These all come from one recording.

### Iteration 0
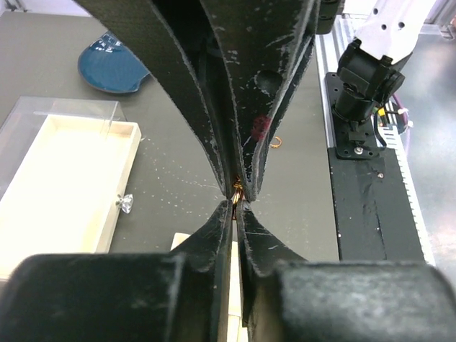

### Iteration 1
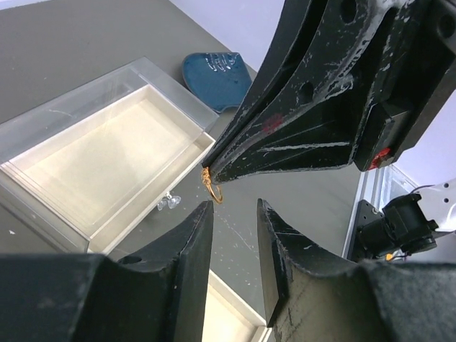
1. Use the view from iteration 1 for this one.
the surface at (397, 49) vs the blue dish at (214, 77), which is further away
The blue dish at (214, 77)
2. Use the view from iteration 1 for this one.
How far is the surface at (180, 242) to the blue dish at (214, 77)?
53.3 cm
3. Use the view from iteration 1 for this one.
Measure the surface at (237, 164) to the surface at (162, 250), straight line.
7.9 cm
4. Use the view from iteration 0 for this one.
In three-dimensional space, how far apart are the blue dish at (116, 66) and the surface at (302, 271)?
58.5 cm
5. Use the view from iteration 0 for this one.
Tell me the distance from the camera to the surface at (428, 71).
56.9 cm
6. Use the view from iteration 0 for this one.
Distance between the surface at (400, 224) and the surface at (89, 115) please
47.3 cm
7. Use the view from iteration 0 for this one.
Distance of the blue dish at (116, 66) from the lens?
53.3 cm
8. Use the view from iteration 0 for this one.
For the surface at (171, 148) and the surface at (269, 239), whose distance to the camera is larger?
The surface at (171, 148)
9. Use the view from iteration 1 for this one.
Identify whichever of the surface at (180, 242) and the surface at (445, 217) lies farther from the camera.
The surface at (445, 217)
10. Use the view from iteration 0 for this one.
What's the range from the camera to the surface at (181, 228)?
40.0 cm
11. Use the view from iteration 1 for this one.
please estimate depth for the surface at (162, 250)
8.4 cm
